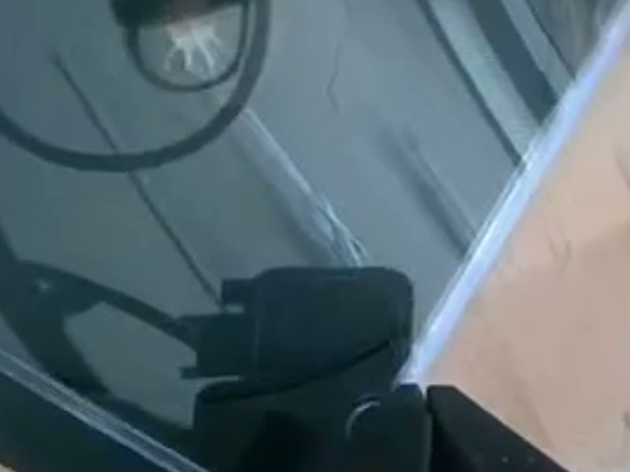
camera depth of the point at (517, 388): 13.1 centimeters
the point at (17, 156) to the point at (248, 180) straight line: 3.9 centimeters
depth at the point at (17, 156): 13.2 centimeters
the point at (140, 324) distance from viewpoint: 12.9 centimeters
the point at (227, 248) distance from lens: 13.2 centimeters
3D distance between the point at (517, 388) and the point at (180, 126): 7.4 centimeters
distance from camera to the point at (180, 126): 13.4 centimeters
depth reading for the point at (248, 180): 13.3 centimeters
